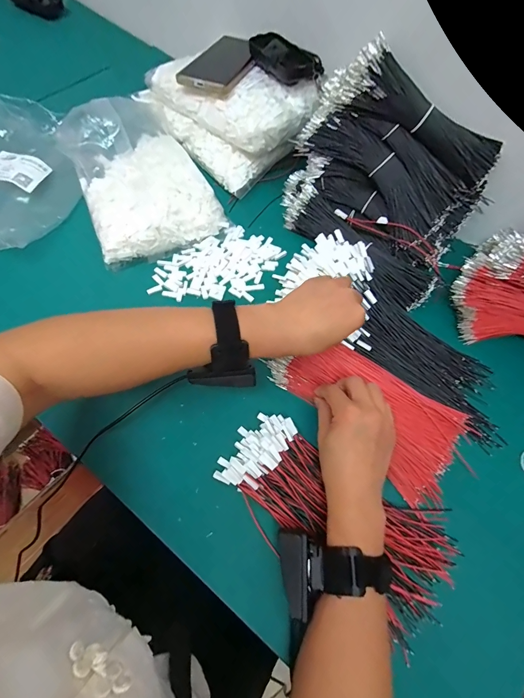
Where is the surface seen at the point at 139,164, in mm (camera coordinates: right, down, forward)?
(-178, -268, 481)

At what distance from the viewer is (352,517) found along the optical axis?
0.979 feet

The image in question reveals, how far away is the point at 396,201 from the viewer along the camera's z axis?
0.46 metres

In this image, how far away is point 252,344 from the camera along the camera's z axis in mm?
308

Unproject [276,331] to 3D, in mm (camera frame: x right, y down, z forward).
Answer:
(14, -16, 313)

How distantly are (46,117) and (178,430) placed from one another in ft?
1.72

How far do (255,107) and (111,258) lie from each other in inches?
11.51

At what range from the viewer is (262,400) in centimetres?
39.4

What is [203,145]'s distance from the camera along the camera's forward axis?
507 mm

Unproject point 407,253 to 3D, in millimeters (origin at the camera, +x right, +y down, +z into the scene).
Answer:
(203, -133, 462)

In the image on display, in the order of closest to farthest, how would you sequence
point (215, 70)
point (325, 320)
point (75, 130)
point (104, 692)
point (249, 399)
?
point (104, 692) < point (325, 320) < point (249, 399) < point (75, 130) < point (215, 70)

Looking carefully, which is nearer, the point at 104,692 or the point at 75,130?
the point at 104,692

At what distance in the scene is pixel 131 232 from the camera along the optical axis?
1.390ft

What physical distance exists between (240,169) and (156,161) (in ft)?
0.40

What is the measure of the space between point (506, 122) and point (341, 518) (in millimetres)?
1282

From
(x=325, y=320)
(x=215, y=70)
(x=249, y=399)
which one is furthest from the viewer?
(x=215, y=70)

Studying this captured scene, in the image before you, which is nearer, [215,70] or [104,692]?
[104,692]

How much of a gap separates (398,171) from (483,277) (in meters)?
0.18

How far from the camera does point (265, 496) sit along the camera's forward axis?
0.35m

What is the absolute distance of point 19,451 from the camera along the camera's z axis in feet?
3.19

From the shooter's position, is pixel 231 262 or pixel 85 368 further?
pixel 231 262

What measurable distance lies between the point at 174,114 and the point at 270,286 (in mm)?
316

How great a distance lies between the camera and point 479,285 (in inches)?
17.31
